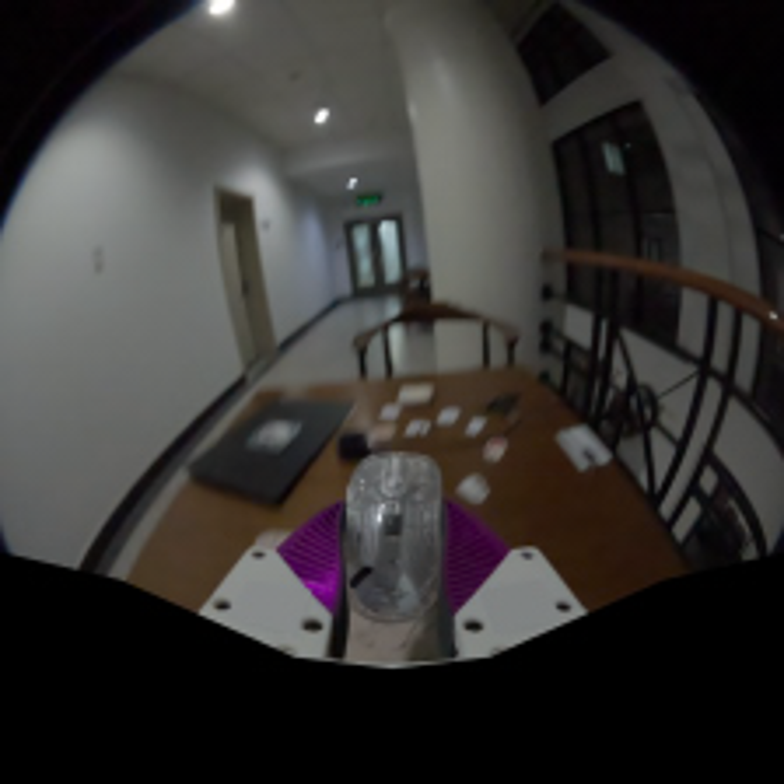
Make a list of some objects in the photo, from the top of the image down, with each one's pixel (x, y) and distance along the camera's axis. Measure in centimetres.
glass double door: [376, 246]; 614.3 cm
wooden chair: [435, 309]; 141.0 cm
small white card: [390, 411]; 61.2 cm
small white card: [446, 418]; 56.2 cm
small white card: [418, 428]; 54.1 cm
small white card: [582, 446]; 42.6 cm
black laptop: [264, 456]; 48.1 cm
small white card: [474, 488]; 38.9 cm

